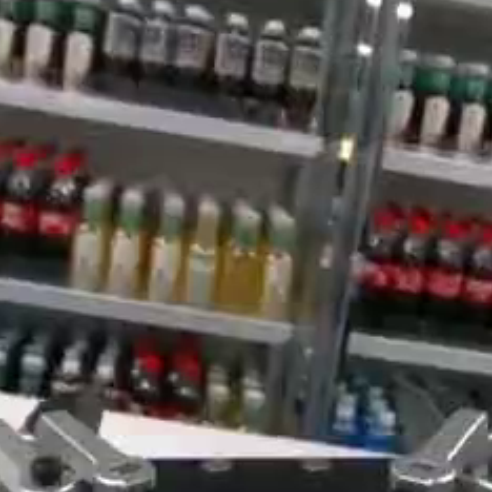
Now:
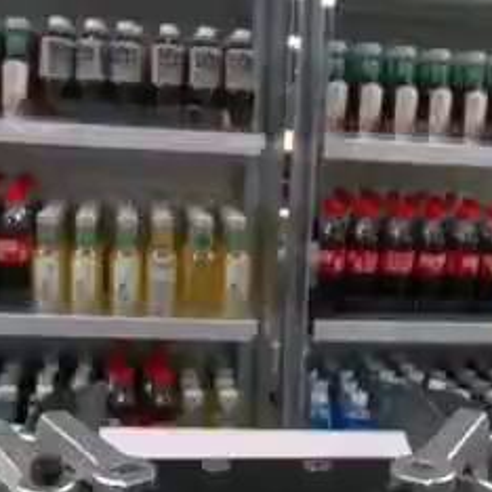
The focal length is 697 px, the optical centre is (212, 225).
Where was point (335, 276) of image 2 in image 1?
[377, 290]
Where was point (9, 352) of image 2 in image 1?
[40, 323]
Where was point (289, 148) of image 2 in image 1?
[345, 154]
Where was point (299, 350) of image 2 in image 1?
[331, 360]
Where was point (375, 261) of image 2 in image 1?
[420, 280]
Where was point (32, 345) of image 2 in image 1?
[63, 320]
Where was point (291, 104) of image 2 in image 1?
[353, 109]
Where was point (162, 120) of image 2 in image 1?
[221, 111]
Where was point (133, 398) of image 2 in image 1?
[157, 387]
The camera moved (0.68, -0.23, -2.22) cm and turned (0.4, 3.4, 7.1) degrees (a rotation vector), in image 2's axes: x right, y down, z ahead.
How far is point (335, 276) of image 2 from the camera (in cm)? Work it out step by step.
Match in image 1: (377, 290)
Lens distortion: small
Corrected for the turn = (377, 290) rotated by (-0.4, -3.4, -7.1) degrees = (341, 276)
Disparity in x = 341 - 335 = 6 px, too small to triangulate
Depth by eye ≈ 138.6 cm
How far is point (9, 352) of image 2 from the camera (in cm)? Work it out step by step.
Match in image 1: (40, 323)
Lens distortion: small
Corrected for the turn = (40, 323) rotated by (-0.4, -3.4, -7.1) degrees = (9, 353)
Disparity in y = 353 - 352 = 1 px, too small to triangulate
Depth by eye ≈ 152.1 cm
